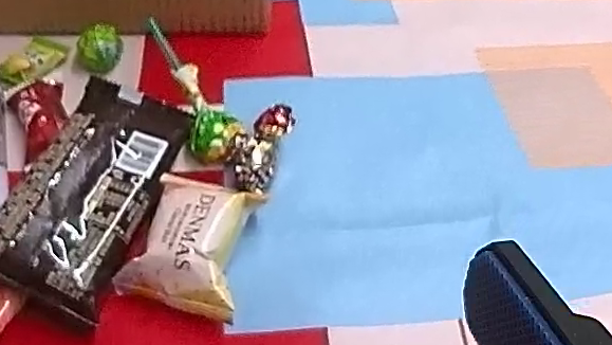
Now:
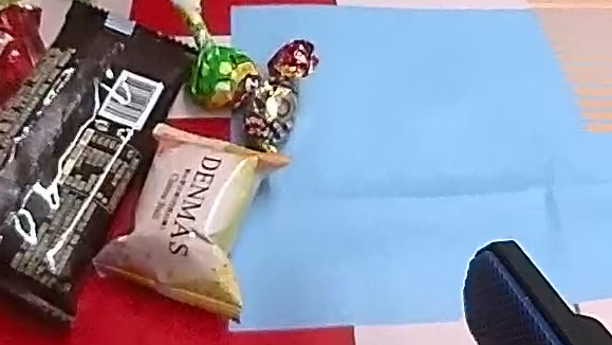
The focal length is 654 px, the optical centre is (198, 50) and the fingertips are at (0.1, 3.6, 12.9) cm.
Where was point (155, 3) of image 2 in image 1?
[159, 78]
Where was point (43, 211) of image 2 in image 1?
[72, 239]
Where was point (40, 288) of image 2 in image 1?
[70, 300]
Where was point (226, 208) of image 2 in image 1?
[220, 233]
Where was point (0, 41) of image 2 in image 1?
[29, 110]
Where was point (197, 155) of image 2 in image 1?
[195, 193]
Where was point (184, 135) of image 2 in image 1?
[185, 181]
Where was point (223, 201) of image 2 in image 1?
[217, 227]
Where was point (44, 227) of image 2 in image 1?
[73, 251]
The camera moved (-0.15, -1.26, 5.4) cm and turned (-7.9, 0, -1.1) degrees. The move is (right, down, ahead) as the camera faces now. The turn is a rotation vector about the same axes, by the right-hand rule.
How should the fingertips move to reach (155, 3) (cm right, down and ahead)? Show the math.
In image 1: (159, 78)
Lens distortion: small
Without the rotation = (159, 78) rotated by (7.9, 0, 1.1) degrees = (159, -13)
Disparity in y = -13 − 3 = -16 px
Pixels from centre = -13 − 50 = -63 px
Depth = (focal length × move down − pixels from centre × move ahead) ÷ disparity = (654 × (-1.26) − (-63) × 5.4) ÷ (-16) = (-824.04 − (-340.2)) ÷ (-16) = -483.84 ÷ (-16) = 30.2 cm
Right of the camera = (x − centre x) × depth ÷ focal length = (155 − 198) × 30.2 ÷ 654 = -2.0 cm
Down from the camera = (y − centre y) × depth ÷ focal length = (3 − 50) × 30.2 ÷ 654 = -2.2 cm
From the fingertips = (right, down, depth) − fingertips = (-2.0, -2.2, 30.2) − (0.1, 3.6, 12.9) = (-2.1, -5.8, 17.3) cm
Is that point where the fingertips would close? no
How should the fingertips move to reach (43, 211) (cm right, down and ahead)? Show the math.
In image 1: (72, 239)
Lens distortion: small
Without the rotation = (72, 239) rotated by (7.9, 0, 1.1) degrees = (73, 142)
Disparity in y = 142 − 211 = -69 px
Pixels from centre = 142 − 50 = 92 px
Depth = (focal length × move down − pixels from centre × move ahead) ÷ disparity = (654 × (-1.26) − 92 × 5.4) ÷ (-69) = (-824.04 − 496.8) ÷ (-69) = -1320.84 ÷ (-69) = 19.1 cm
Right of the camera ≈ -4.7 cm
Down from the camera ≈ 4.9 cm
From the fingertips = (right, down, depth) − fingertips = (-4.7, 4.9, 19.1) − (0.1, 3.6, 12.9) = (-4.8, 1.3, 6.2) cm
Is that point where the fingertips would close? no
